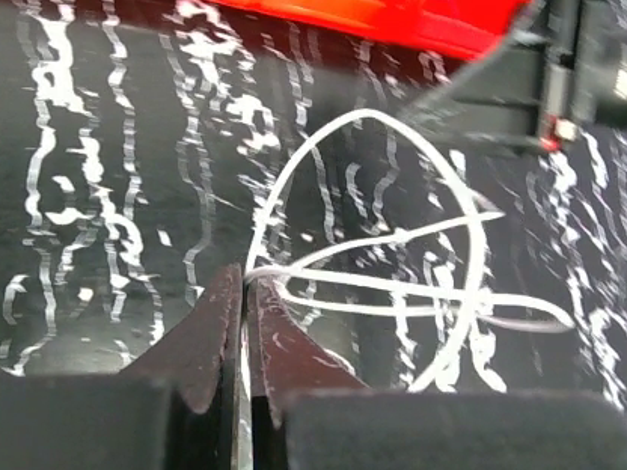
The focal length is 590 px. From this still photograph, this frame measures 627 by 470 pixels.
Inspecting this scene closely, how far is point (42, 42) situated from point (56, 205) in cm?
10.7

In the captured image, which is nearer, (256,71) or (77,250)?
(77,250)

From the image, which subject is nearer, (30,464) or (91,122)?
(30,464)

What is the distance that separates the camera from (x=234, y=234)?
38.9 centimetres

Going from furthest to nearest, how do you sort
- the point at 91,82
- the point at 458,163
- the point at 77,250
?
the point at 458,163 → the point at 91,82 → the point at 77,250

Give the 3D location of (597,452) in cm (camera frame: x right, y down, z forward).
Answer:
(1.6, 1.2, 3.4)

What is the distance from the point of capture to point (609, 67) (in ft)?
1.112

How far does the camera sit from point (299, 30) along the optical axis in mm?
453

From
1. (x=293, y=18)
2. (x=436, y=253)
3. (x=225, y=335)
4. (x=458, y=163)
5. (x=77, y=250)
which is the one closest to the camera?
(x=225, y=335)

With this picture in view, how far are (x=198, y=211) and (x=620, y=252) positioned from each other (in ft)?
1.363

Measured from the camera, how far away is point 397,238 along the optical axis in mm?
454

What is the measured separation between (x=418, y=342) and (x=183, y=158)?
0.216 m

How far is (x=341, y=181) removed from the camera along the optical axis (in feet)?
1.446

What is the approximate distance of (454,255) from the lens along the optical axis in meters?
0.478

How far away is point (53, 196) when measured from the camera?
0.335 metres

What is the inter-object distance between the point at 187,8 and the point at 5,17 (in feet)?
0.406

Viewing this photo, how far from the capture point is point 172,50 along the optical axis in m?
0.395

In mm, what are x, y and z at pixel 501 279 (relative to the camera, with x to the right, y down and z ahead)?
(152, 36, 498)

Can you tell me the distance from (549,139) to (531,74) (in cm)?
3.8

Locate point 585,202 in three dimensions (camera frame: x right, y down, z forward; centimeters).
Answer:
(25.3, -3.1, 57.2)

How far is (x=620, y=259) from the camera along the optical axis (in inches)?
22.72

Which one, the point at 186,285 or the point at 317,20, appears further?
the point at 317,20

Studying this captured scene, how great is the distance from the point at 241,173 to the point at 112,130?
0.091m
